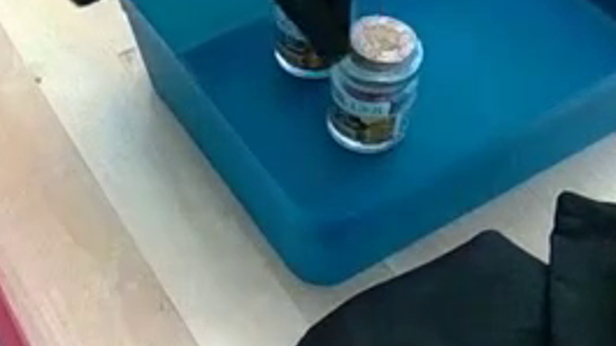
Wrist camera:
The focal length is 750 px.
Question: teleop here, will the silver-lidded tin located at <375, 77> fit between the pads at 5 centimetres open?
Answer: yes

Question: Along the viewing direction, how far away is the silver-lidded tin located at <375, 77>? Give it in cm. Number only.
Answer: 33.0

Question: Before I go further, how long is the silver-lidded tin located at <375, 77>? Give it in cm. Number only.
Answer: 6.4

